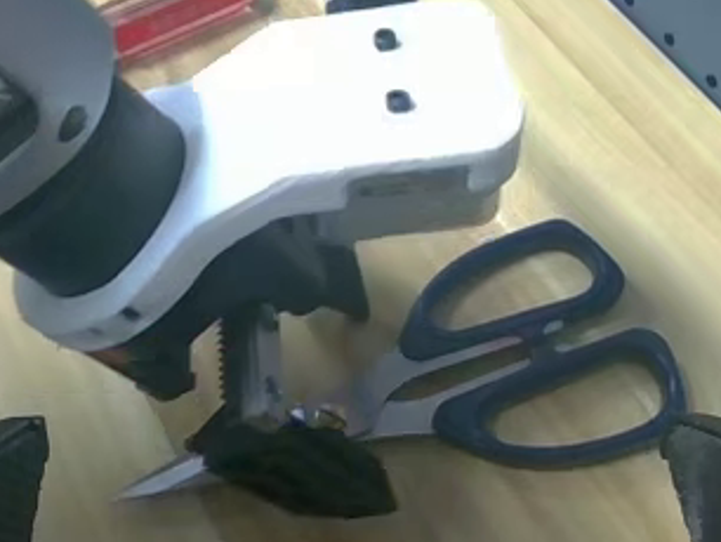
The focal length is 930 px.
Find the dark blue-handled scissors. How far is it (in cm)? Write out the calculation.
Position in the image: (465, 413)
Endpoints: (418, 299), (581, 466)
Apparent span = √((581 - 418)² + (466 - 299)²) = 233 px
Actual span ≈ 7.5 cm
Distance = focal length · actual span / apparent span = 930 · 7.5 / 233 = 29.9 cm
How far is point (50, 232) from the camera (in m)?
0.195
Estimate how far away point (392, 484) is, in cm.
29.3
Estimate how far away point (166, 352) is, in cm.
24.2
